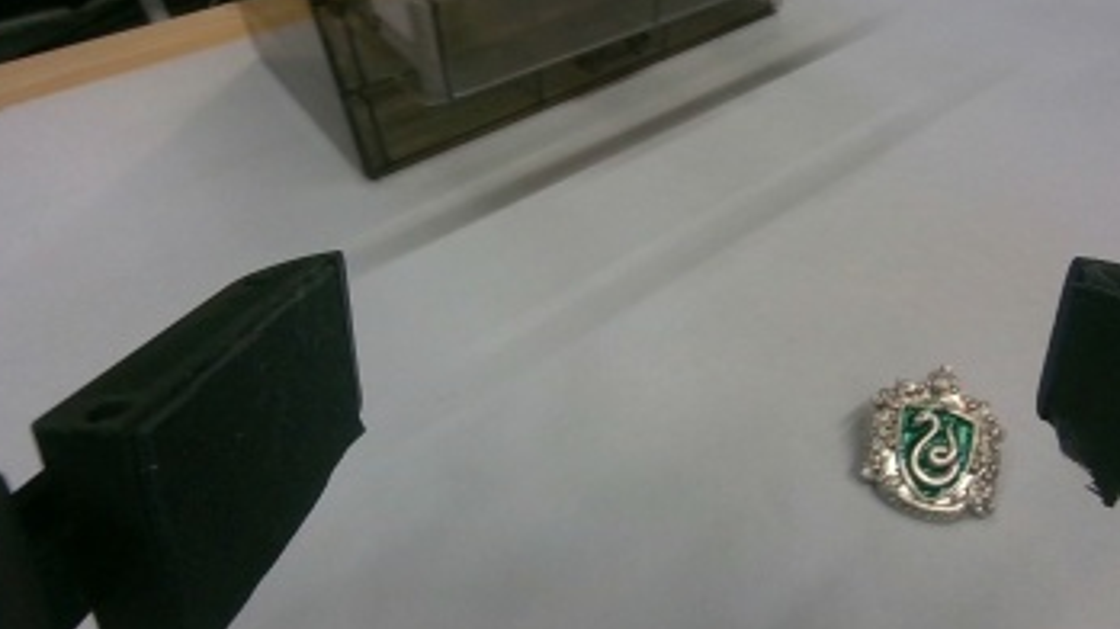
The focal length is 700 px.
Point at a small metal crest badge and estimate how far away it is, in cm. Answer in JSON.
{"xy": [932, 466], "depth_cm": 17.7}
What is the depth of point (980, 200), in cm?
26.5
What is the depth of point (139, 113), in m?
0.305
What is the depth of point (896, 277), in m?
0.235
